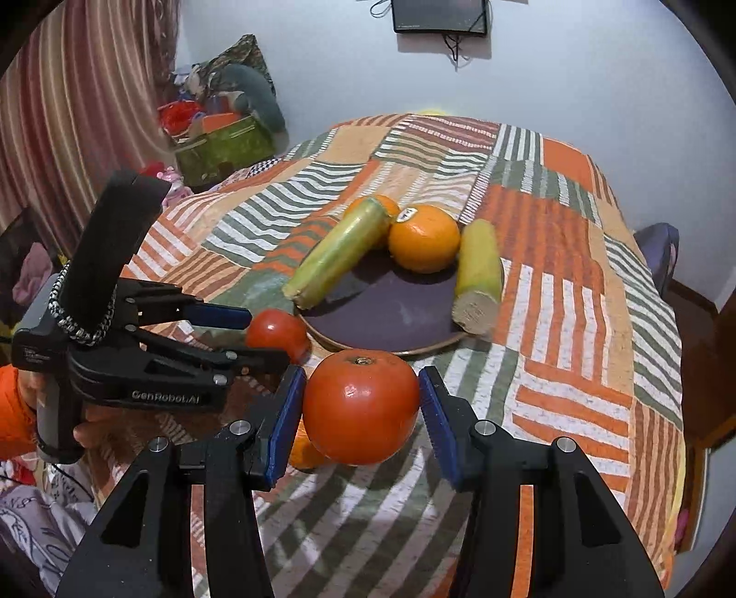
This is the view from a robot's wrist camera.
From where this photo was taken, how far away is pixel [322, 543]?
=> 111 mm
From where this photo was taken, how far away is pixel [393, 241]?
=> 246 mm
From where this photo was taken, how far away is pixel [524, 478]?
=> 60 mm
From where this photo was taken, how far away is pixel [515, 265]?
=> 254 mm
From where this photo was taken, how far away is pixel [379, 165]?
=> 451 mm
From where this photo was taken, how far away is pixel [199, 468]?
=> 62 mm
